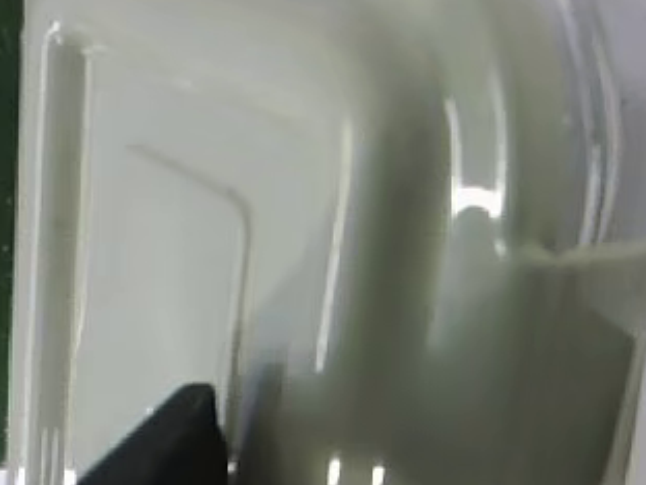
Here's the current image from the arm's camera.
depth of the point at (x=150, y=479)
1: 181 mm
2: 96 mm

2: 96 mm

How much is the distance from the point at (x=303, y=96) to the point at (x=150, y=479)?
1: 175 mm
2: 39 mm
3: 82 mm
4: 371 mm

2: 39 mm

Find the distance between the point at (x=355, y=477) and the camera.
1: 65 mm
2: 167 mm
3: 41 mm
4: 105 mm

4: 105 mm

Is the point at (x=303, y=96) nearer the camera than the point at (x=87, y=405), or is it the reverse?
1: the point at (x=303, y=96)
2: the point at (x=87, y=405)

1: the point at (x=303, y=96)

Determine whether the point at (x=344, y=125) is located at a distance greater than 150 mm from the camera.
1: Yes
2: No

2: No

What distance is the point at (x=278, y=44) from the camera at?
1: 168 mm
2: 460 mm
3: 102 mm
4: 278 mm

3: 102 mm

